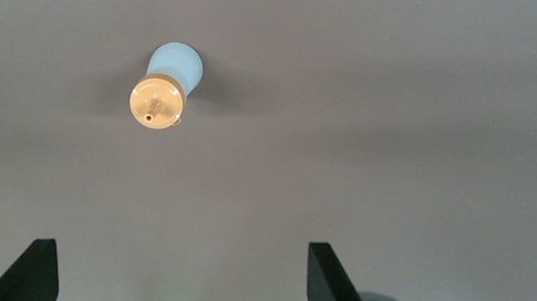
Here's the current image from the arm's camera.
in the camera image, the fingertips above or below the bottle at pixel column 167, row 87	Below
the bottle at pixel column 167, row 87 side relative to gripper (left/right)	Left
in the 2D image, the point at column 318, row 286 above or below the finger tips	Below
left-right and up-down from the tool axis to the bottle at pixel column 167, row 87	Left 32 mm; up 38 mm
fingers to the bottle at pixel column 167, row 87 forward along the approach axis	257 mm
